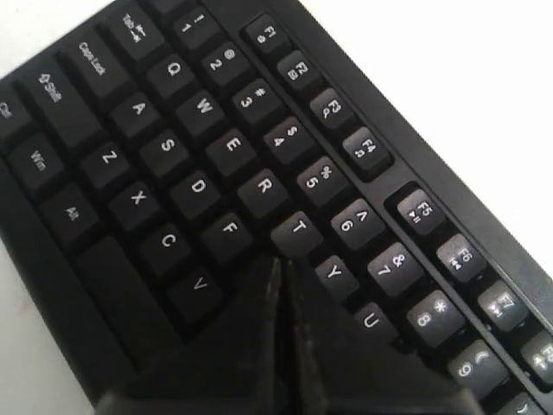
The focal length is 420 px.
Aligning the fingers with the keyboard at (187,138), as seen in the wrist camera, takes a vertical move of 0.037 m up.
Measured sideways from the fingers, the position of the keyboard is 0.033 m to the left.
Looking down the gripper's axis, the fingertips are behind the keyboard by 0.051 m.
